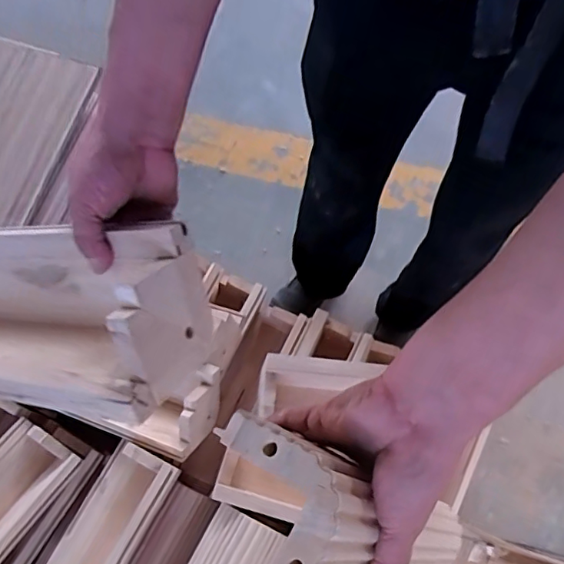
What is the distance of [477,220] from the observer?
2.346 feet

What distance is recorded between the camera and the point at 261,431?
1.021 ft

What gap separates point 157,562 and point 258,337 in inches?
17.84

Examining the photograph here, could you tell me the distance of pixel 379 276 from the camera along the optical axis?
1274mm

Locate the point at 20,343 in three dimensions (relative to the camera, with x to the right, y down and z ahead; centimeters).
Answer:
(-23.9, 6.1, 49.1)

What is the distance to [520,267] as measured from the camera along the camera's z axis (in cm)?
29.6

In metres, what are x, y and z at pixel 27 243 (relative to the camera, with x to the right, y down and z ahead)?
(-0.232, -0.028, 0.508)

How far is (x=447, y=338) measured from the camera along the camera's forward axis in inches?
11.76

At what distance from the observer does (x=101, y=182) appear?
0.44 metres

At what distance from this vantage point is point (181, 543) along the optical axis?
849 millimetres

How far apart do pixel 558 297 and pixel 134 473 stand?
76.6cm

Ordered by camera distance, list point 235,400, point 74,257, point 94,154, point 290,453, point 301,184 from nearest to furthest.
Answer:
point 290,453
point 94,154
point 74,257
point 235,400
point 301,184

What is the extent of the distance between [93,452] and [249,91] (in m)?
0.94

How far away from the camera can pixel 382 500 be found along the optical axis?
0.30 m

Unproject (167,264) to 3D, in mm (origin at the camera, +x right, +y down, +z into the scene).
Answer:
(-87, -8, 421)

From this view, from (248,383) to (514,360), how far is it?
0.79 metres

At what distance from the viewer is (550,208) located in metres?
0.30

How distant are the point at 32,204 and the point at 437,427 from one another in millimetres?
1006

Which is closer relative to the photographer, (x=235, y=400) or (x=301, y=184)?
(x=235, y=400)

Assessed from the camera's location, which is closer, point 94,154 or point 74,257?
point 94,154

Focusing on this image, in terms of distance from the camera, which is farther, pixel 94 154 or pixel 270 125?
pixel 270 125

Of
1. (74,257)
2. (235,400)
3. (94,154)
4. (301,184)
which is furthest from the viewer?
(301,184)

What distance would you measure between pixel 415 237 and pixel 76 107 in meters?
0.78
